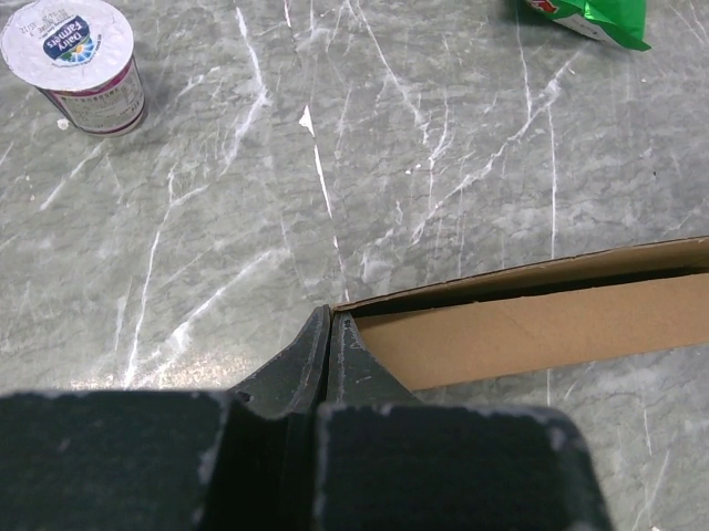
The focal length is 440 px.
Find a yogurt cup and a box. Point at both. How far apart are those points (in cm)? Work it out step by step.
Yogurt cup: at (68, 47), depth ≈ 26.2 cm
Box: at (624, 301), depth ≈ 18.2 cm
Difference in the image plane ≈ 32.5 cm
Depth difference = 26.2 - 18.2 = 8.0 cm
Distance = √(difference in the image plane² + depth difference²) = √(32.5² + 8.0²) = 33.5 cm
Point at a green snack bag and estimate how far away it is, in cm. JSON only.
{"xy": [612, 21], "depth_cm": 38.3}
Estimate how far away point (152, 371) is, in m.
0.270
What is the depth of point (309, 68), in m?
0.360
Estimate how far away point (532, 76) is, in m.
0.396
